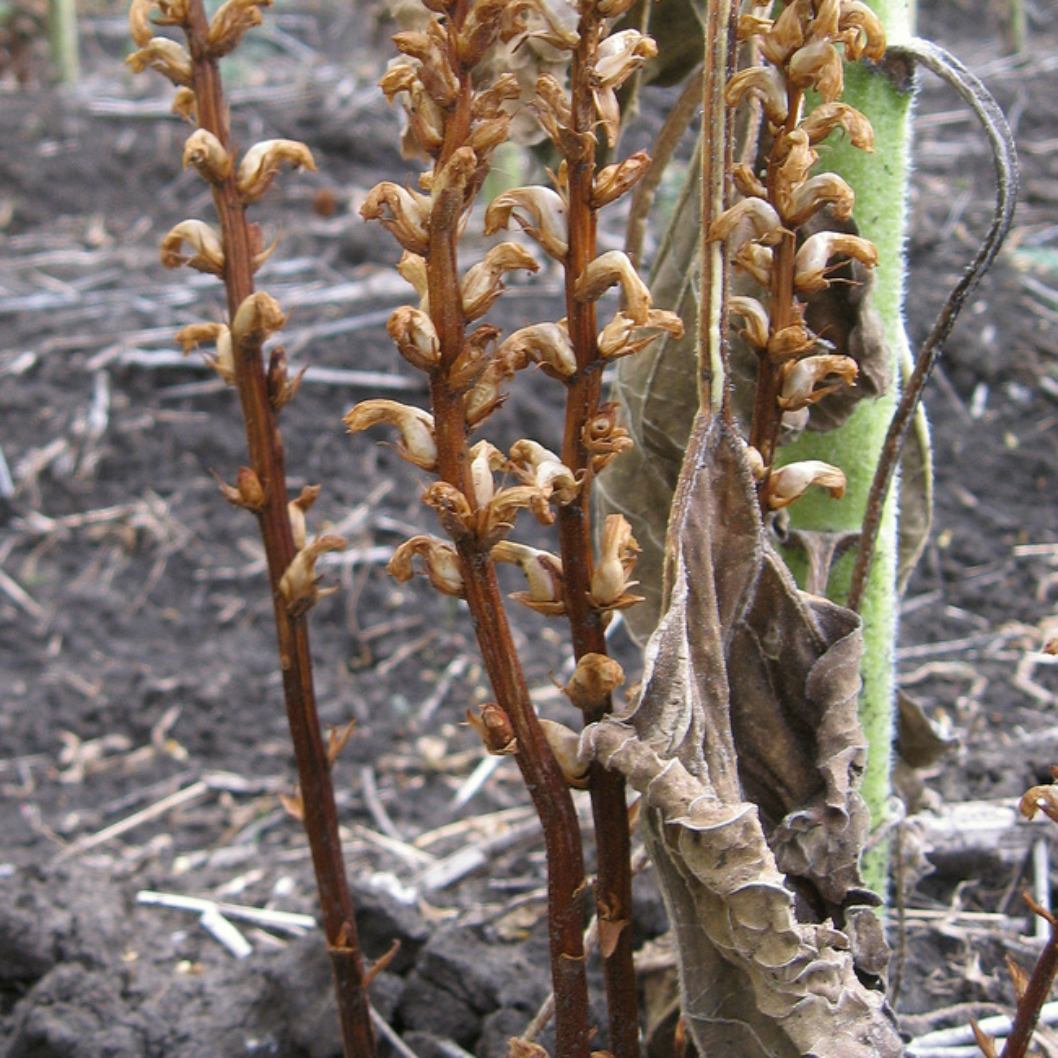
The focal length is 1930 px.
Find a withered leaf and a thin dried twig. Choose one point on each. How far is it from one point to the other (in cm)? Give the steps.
Withered leaf: pixel (726, 856), depth ≈ 33.9 cm
Thin dried twig: pixel (959, 287), depth ≈ 38.4 cm
Gap across the image ≈ 11.7 cm
Depth gap = 38.4 − 33.9 = 4.5 cm
Distance = √(gap across the image² + depth gap²) = √(11.7² + 4.5²) = 12.5 cm
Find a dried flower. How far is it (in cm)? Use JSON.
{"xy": [790, 166], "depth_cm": 35.3}
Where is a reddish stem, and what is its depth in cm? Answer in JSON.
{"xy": [277, 560], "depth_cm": 40.3}
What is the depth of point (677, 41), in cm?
45.5
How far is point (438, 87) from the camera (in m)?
0.328
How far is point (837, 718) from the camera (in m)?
0.377
